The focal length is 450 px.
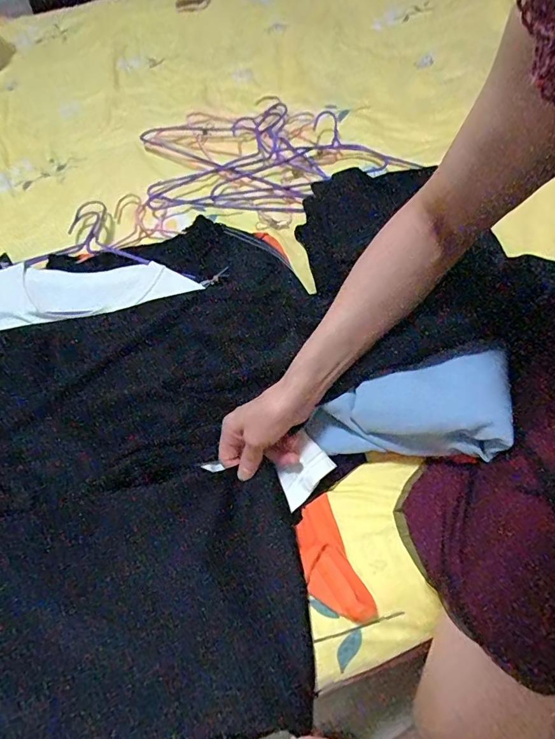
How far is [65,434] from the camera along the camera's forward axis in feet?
1.78

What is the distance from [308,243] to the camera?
697 millimetres

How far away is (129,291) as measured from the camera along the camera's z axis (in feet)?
2.00

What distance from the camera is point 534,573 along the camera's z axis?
1.195 ft

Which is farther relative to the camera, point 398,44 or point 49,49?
point 49,49

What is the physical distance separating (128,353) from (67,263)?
0.22 m

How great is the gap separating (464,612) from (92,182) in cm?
95.8

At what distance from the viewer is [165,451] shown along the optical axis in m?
0.55

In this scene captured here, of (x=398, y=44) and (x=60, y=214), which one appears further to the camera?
(x=398, y=44)

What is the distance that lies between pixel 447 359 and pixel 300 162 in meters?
0.50

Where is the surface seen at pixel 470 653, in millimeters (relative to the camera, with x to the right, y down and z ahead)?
(165, 243, 381)

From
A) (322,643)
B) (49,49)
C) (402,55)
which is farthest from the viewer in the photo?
(49,49)

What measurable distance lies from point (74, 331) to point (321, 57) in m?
0.86

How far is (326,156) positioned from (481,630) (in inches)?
28.81

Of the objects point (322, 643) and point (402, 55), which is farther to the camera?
point (402, 55)

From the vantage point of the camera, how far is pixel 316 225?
27.35 inches

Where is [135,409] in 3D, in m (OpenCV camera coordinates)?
(-0.177, 0.050, 0.557)

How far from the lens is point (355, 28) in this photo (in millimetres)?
1066

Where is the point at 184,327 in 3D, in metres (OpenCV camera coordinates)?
(-0.122, -0.055, 0.590)

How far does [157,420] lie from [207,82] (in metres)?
0.84

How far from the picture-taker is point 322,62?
0.99 metres

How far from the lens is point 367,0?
3.679 ft

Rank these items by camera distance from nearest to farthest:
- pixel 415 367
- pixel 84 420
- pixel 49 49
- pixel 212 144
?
pixel 415 367, pixel 84 420, pixel 212 144, pixel 49 49
